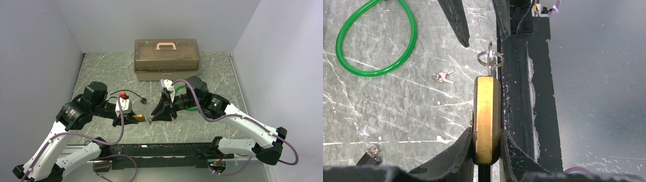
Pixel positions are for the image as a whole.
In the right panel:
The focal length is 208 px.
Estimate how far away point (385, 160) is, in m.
0.42
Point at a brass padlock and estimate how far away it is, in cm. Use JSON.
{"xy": [486, 112], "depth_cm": 10.4}
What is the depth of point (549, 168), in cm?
42.3
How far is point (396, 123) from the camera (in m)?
0.45
